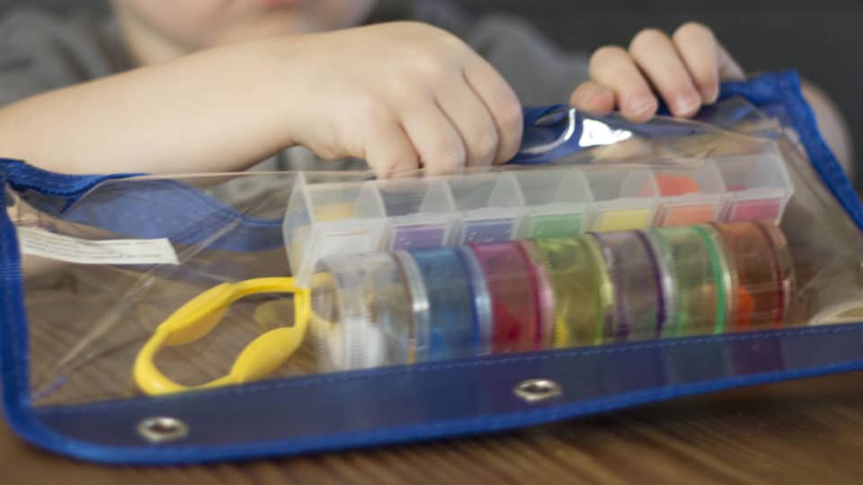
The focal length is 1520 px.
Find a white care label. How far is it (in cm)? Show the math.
Location: (95, 249)
Opposite edges: (18, 240), (176, 256)
Apparent size = √((176 − 18)² + (256 − 240)²) = 159 px
Physical size ≈ 4.8 cm
Depth = focal length × physical size ÷ apparent size = 1520 × 4.8 ÷ 159 = 45.9 cm
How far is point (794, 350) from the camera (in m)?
0.425
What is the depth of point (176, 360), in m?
0.419
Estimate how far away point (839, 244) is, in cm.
49.3
